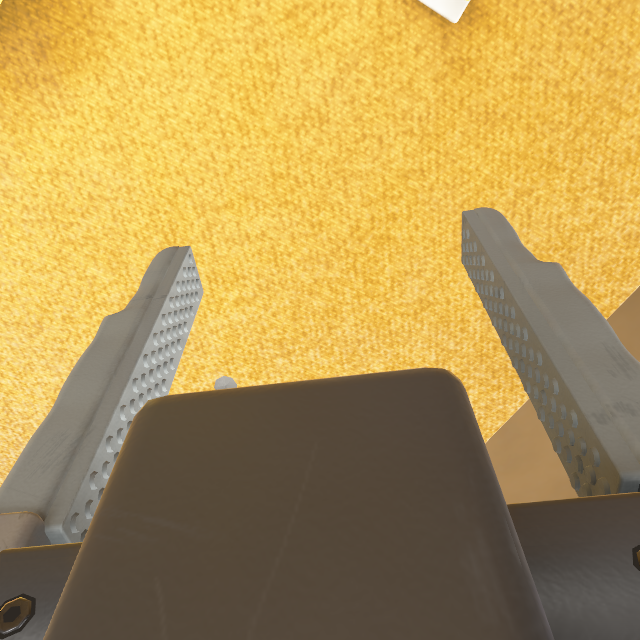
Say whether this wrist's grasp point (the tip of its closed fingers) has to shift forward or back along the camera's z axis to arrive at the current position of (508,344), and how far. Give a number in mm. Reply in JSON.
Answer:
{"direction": "back", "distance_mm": 44}

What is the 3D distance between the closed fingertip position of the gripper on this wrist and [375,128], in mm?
218

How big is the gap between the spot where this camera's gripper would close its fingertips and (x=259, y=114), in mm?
218

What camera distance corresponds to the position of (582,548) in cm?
5.7

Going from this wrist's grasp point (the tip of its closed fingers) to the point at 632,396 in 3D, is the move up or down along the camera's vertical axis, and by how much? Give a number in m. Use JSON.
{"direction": "down", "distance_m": 0.033}

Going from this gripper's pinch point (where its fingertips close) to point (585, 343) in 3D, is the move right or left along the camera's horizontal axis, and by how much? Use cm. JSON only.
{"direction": "right", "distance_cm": 4.6}

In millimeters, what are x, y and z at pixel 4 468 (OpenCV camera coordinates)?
(-304, 143, 527)

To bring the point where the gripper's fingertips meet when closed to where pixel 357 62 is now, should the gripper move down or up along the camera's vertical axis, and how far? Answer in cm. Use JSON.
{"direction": "up", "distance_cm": 13.7}

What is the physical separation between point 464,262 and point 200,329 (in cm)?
31.2

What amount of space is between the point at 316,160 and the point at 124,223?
0.473 ft

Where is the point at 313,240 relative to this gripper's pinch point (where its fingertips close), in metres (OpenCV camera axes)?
(-0.007, -0.037, 0.232)

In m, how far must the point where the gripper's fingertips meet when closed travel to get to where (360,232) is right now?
0.234

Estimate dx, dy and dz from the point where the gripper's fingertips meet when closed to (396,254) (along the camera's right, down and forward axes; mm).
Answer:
(55, -28, 239)

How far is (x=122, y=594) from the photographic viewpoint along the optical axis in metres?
0.035

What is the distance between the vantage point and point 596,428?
8.4 cm

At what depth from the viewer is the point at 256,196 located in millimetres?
380

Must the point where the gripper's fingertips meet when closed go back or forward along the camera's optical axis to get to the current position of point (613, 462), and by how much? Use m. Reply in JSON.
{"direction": "back", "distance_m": 0.089}

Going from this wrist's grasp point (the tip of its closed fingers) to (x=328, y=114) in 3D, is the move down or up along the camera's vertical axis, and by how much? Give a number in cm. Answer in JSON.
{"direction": "up", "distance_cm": 11.1}

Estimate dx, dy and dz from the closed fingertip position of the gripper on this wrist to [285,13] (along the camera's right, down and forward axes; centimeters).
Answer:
(-2.2, -15.8, 15.2)
